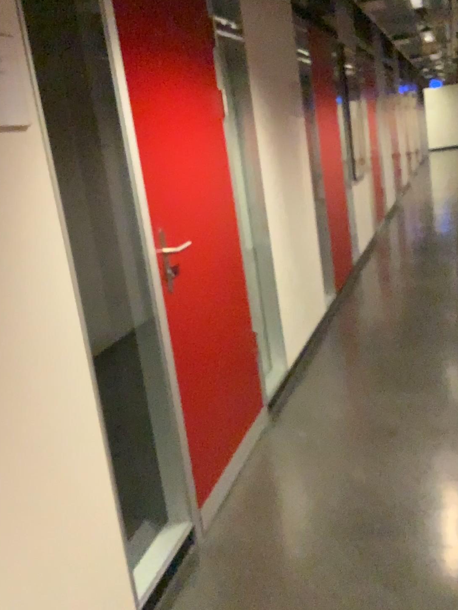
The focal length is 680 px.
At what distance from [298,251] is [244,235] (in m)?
0.96

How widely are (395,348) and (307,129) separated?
1692 millimetres

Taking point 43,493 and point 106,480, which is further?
point 106,480

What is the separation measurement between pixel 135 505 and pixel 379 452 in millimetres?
1058

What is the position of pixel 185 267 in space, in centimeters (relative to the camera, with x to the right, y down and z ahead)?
(-16, -14, 252)

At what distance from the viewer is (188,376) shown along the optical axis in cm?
249

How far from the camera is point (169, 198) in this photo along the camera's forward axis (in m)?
2.41

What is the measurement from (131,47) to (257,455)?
1.81 m

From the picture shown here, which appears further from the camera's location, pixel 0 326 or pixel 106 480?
pixel 106 480

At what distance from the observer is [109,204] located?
2193 mm

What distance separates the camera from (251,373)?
3.24 m

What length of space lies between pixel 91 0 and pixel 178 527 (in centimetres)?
183

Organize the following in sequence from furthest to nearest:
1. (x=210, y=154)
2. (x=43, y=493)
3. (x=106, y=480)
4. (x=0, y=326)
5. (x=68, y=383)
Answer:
1. (x=210, y=154)
2. (x=106, y=480)
3. (x=68, y=383)
4. (x=43, y=493)
5. (x=0, y=326)

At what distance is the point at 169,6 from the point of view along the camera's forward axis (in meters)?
2.53

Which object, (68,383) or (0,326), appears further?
(68,383)

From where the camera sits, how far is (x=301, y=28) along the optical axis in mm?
4648

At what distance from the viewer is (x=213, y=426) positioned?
2715mm

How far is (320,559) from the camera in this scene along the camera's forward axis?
2.28m

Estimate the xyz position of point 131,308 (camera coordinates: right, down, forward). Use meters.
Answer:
(-0.33, 0.01, 2.30)

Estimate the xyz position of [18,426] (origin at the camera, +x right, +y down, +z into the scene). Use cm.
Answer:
(-47, 28, 154)

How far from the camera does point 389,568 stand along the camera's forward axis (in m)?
2.18

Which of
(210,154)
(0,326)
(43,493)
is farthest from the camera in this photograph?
(210,154)

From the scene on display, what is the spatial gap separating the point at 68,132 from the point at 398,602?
2.94 meters
